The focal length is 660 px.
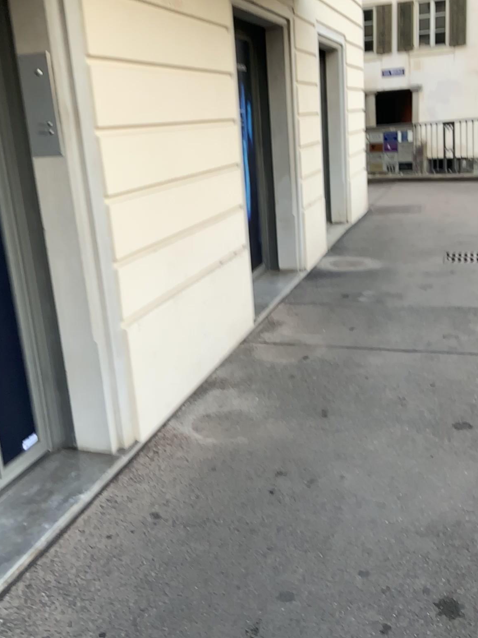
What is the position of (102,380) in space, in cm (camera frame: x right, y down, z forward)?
(-59, 27, 292)

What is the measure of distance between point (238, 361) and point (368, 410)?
3.33ft

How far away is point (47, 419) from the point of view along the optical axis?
294 centimetres

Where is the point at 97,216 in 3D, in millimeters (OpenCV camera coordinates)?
(-588, -425, 2740)

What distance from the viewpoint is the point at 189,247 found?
11.8 ft

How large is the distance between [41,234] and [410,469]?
5.90 feet

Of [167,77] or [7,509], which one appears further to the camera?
[167,77]

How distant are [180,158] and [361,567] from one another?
220 cm

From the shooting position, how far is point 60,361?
9.58ft

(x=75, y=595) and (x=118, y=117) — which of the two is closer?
(x=75, y=595)

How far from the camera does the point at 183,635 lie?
1.92 meters

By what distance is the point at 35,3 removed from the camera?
96.9 inches

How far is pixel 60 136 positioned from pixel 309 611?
1911 millimetres

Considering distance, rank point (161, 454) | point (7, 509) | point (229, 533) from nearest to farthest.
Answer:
point (229, 533) < point (7, 509) < point (161, 454)

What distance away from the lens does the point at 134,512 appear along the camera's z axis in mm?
2524

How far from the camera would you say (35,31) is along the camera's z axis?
250cm

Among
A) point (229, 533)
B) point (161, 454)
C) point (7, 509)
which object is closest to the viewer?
point (229, 533)

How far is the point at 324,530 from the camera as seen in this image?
7.67ft

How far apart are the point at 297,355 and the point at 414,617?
2.18 metres

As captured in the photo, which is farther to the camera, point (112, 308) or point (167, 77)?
point (167, 77)

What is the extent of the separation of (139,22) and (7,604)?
240 centimetres

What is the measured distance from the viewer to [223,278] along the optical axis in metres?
4.11

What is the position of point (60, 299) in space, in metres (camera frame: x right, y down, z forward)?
(-0.75, -0.08, 2.80)
